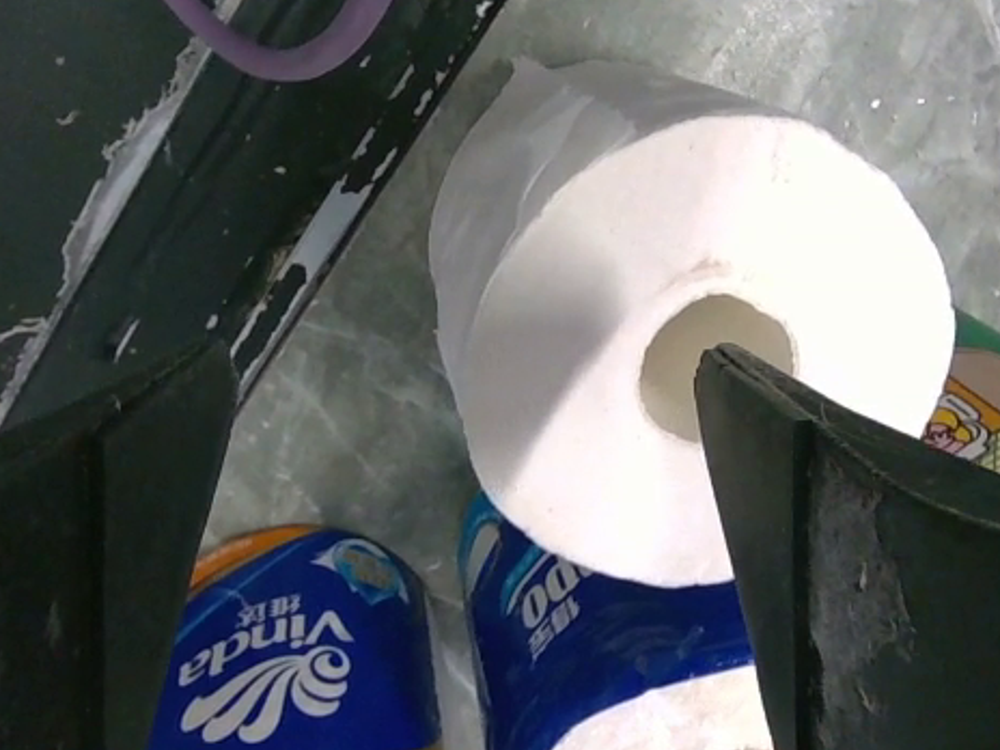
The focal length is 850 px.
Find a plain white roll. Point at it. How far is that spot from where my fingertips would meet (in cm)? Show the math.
Where the fingertips would meet: pixel (479, 350), depth ≈ 14.9 cm
Plain white roll: pixel (636, 218), depth ≈ 16.5 cm
Forward = object depth − fingertip depth = 16.5 − 14.9 = 1.6 cm
Right of the fingertips ≈ 3.0 cm
Down from the fingertips ≈ -2.4 cm
Straight-line distance = √(forward² + right² + down²) = √(1.6² + 3.0² + (-2.4)²) = 4.2 cm
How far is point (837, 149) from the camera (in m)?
0.167
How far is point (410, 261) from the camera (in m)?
0.269
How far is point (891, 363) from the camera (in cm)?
18.3
